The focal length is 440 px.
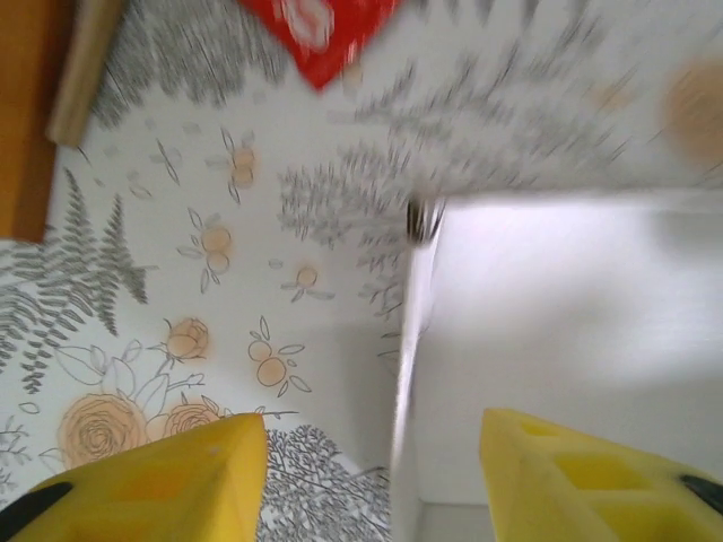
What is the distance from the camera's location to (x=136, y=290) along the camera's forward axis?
19.1 cm

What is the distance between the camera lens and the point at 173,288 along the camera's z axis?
0.623 ft

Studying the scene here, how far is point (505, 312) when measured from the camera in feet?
0.59

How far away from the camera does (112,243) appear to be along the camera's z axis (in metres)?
0.19

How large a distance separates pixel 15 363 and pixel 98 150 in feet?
0.33

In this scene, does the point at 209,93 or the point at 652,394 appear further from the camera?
the point at 209,93

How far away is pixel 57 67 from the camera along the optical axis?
19.0 centimetres

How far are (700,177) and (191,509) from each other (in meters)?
0.21

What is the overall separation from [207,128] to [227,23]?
49 millimetres

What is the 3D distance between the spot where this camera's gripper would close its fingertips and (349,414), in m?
0.09

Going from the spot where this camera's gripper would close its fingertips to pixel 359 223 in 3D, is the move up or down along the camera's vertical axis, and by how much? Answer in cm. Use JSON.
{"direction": "up", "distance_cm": 5.5}

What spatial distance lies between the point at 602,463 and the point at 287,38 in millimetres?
182

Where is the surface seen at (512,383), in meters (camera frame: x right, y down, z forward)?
(0.059, 0.045, 0.177)

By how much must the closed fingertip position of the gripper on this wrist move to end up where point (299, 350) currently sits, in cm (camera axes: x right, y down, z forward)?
(-2.9, -0.1, 9.1)

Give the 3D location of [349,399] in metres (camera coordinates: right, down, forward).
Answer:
(-0.006, 0.053, 0.181)

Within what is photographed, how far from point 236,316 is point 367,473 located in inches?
3.34

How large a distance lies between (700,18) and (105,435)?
0.31 m

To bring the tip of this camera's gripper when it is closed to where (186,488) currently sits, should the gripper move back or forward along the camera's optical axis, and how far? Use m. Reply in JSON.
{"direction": "back", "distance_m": 0.030}

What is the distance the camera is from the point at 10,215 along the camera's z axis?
180mm

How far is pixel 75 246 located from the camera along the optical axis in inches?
7.66

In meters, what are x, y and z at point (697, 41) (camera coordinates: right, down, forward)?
(0.137, -0.095, 0.180)

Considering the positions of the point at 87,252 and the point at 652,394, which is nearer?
the point at 652,394

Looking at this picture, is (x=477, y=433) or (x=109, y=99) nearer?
(x=477, y=433)

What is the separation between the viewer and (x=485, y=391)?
0.18m

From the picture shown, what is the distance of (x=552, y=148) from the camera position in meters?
0.18
